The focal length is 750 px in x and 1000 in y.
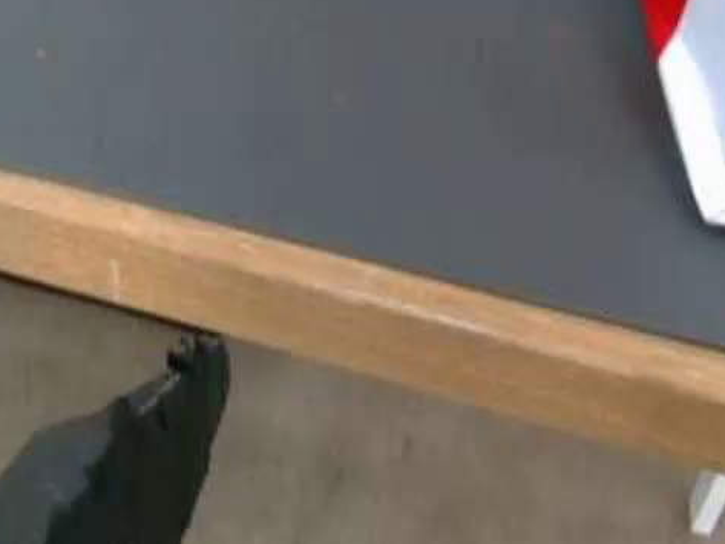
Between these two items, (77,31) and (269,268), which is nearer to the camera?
(269,268)

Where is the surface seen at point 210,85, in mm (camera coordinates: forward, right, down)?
(263, -48, -45)

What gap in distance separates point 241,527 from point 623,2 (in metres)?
0.849

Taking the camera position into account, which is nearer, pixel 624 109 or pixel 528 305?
pixel 528 305

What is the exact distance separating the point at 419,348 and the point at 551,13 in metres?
0.142

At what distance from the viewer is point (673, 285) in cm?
20.4

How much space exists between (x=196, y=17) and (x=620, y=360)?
181 millimetres

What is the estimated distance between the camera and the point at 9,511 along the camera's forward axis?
0.285 feet

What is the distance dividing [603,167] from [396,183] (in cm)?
6.7

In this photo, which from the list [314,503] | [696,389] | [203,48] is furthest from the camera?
[314,503]

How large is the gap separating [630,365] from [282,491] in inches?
36.26

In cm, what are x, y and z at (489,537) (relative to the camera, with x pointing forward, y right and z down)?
(102.8, 18.2, 28.2)

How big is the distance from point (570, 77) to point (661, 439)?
0.116m

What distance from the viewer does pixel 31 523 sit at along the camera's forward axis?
85 millimetres

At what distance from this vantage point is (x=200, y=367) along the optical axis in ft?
0.392

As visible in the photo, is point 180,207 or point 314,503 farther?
point 314,503

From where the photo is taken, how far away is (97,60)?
27.3 centimetres

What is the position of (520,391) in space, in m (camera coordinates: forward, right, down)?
(0.200, 0.044, 0.025)

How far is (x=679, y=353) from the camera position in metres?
0.191

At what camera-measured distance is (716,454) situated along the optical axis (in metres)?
0.187

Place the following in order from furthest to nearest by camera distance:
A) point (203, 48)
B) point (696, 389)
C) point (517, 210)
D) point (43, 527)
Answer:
point (203, 48) → point (517, 210) → point (696, 389) → point (43, 527)

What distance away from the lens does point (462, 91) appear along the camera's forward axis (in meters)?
0.263

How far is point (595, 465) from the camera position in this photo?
1.108 meters
